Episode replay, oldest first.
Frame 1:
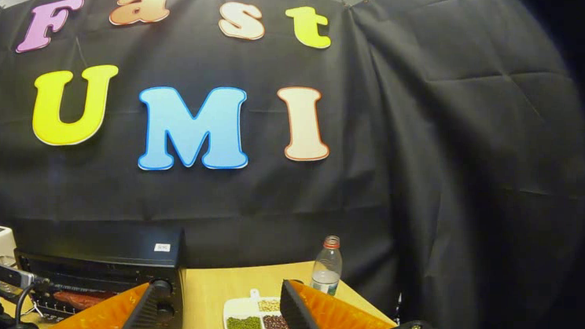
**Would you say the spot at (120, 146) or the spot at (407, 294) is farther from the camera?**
Of the spot at (120, 146) and the spot at (407, 294), the more distant from the viewpoint is the spot at (407, 294).

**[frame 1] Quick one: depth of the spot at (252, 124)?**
The photo places the spot at (252, 124) at a depth of 31.1 inches.

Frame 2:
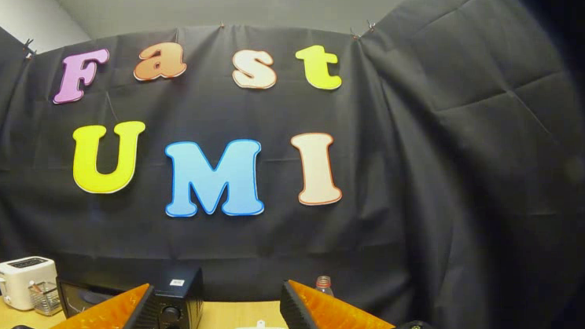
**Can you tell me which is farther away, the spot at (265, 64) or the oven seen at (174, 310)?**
Seen from the camera, of the spot at (265, 64) and the oven seen at (174, 310) the further one is the spot at (265, 64).

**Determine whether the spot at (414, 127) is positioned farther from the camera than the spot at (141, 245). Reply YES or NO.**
YES

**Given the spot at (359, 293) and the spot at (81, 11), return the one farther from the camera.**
In terms of distance to the camera, between the spot at (359, 293) and the spot at (81, 11) the larger belongs to the spot at (81, 11).

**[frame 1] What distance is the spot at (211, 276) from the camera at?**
The spot at (211, 276) has a depth from the camera of 24.1 inches.

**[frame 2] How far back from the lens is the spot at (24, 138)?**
Along the camera's viewing axis, the spot at (24, 138) is 25.2 inches out.

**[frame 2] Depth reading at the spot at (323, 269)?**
The camera depth at the spot at (323, 269) is 32.2 inches.

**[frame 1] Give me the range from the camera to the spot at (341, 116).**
In camera coordinates, the spot at (341, 116) has a depth of 36.3 inches.

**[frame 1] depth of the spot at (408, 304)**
The spot at (408, 304) appears at a camera distance of 28.9 inches.

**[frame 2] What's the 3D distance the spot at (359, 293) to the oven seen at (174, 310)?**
In the real scene, the spot at (359, 293) and the oven seen at (174, 310) are separated by 26.9 inches, point to point.

